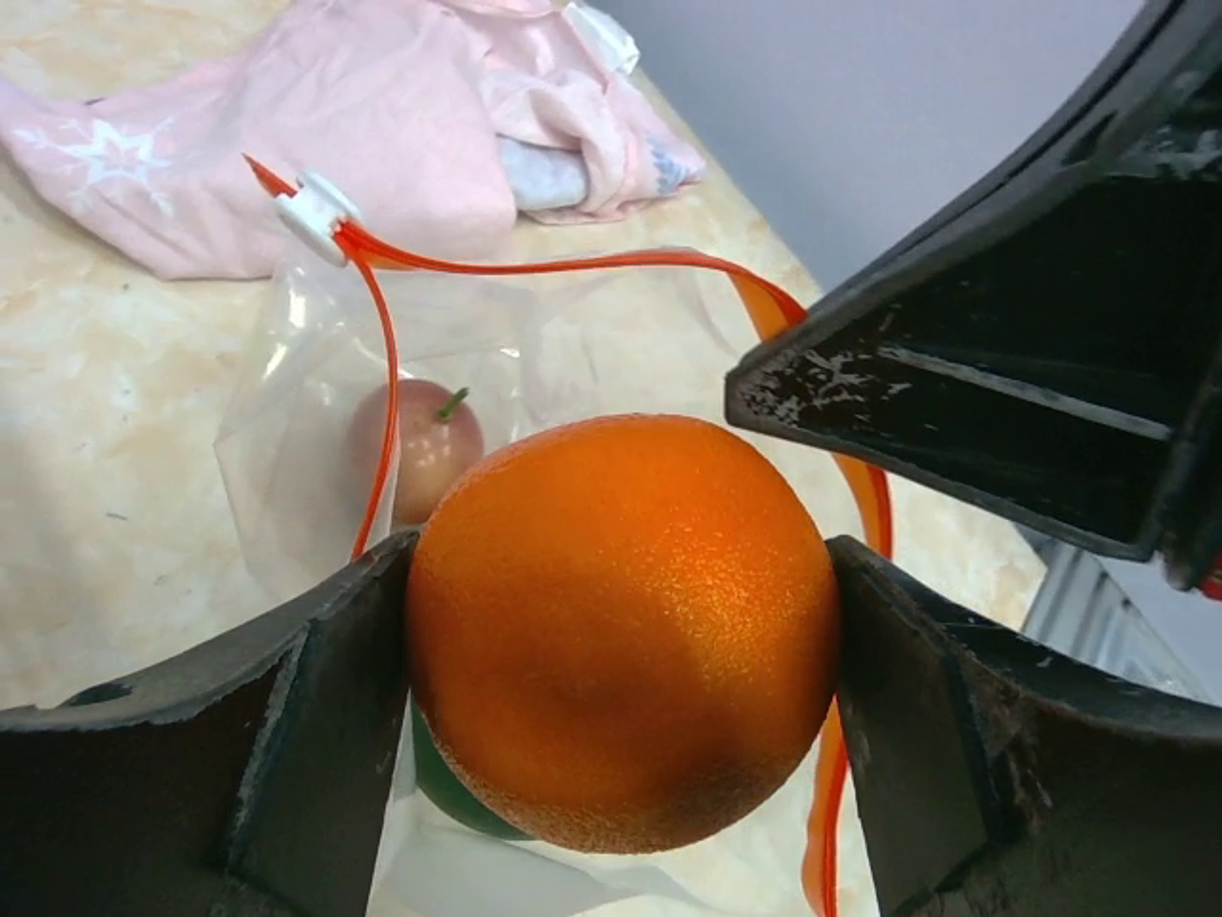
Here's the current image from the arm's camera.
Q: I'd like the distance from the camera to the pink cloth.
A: 37.2 centimeters
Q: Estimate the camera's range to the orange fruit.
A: 10.3 centimeters
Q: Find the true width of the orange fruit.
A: 6.6 centimeters
